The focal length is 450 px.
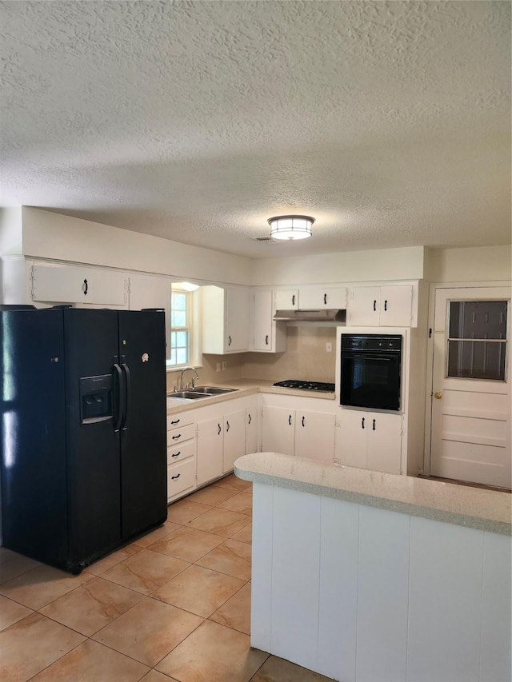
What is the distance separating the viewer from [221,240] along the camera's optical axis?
4312mm

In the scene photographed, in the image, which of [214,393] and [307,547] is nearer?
[307,547]

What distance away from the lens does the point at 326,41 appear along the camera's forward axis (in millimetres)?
1238

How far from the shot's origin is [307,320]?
5.45m

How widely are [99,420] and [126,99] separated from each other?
2.09m

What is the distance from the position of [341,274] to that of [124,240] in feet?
7.69

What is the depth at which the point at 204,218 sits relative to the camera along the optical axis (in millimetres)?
3430

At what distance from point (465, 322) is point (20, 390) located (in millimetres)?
4213

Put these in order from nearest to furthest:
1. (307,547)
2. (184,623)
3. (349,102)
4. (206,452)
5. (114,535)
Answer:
(349,102), (307,547), (184,623), (114,535), (206,452)

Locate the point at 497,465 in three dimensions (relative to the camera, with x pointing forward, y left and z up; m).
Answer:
(4.58, -2.48, -1.28)

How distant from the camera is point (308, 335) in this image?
219 inches

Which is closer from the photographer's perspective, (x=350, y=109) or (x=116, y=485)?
(x=350, y=109)

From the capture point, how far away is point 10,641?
228 cm

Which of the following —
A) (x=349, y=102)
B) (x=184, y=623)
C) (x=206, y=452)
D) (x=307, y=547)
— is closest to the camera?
(x=349, y=102)

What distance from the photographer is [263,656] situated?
7.06 feet

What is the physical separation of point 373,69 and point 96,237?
2788 millimetres

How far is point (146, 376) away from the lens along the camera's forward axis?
3.37 meters

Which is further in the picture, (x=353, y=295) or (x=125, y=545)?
(x=353, y=295)

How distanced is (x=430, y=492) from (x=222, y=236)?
2.96 m

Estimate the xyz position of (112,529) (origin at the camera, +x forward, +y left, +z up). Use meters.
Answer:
(3.12, 1.01, -1.32)

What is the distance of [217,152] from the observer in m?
2.08

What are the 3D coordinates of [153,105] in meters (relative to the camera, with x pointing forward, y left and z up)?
(1.63, 0.38, 0.86)

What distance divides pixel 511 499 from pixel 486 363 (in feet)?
10.6
